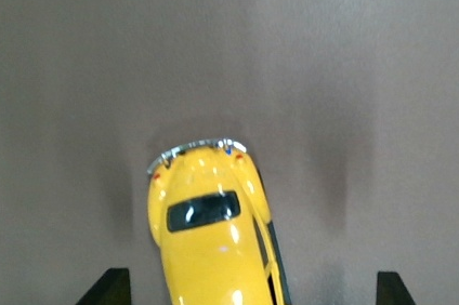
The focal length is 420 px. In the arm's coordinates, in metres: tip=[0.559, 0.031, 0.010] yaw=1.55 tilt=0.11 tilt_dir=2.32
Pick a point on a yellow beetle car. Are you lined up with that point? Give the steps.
Yellow beetle car: pixel (223, 274)
Going straight down, the gripper lands at: (257, 280)
Offset right in the picture ≈ -0.012 m
Offset up in the picture ≈ 0.009 m
Picture right, in the arm's axes = (cos(yaw), sin(yaw)) = (cos(1.55), sin(1.55)) = (0.021, 1.000)
Picture up, in the arm's axes = (-sin(yaw), cos(yaw)) = (-1.000, 0.021)
Move = offset right × picture right + offset up × picture up = -0.012 × (0.021, 1.000) + 0.009 × (-1.000, 0.021) = (-0.009, -0.012) m
Target = tip + move = (0.559, 0.031) + (-0.009, -0.012) = (0.550, 0.019) m
Length of the move = √((-0.009)² + (-0.012)²) = 0.015 m
Lined up (within 0.02 m)? 0.015 < 0.02, so yes
